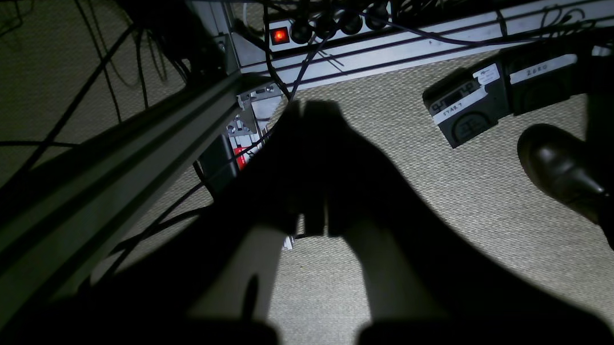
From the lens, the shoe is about 0.616m away.
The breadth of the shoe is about 0.129m.
